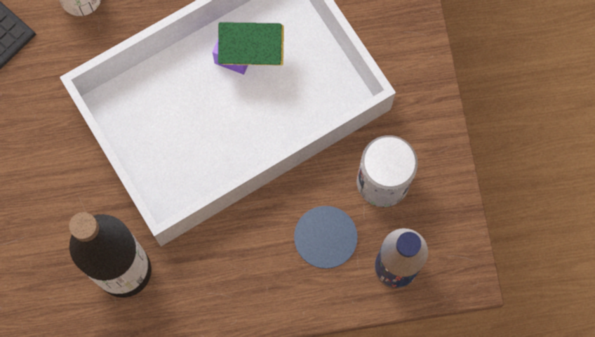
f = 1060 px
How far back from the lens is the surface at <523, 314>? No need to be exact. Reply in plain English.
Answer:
The camera is 2.2 m from the surface at <523, 314>.
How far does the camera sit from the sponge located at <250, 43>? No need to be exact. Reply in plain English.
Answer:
It's about 1.5 m away.
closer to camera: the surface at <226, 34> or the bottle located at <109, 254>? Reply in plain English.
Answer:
The bottle located at <109, 254> is closest.
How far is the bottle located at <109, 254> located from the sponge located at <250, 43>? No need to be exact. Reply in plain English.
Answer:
Just about 0.4 m.
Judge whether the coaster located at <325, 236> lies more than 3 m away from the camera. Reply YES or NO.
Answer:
NO
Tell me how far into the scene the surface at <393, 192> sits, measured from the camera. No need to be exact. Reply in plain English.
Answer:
Around 1.4 m.
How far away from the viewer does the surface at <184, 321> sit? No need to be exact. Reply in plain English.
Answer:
I'd estimate 1.4 m.
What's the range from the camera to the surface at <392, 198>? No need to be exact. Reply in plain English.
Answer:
I'd say 1.4 m.
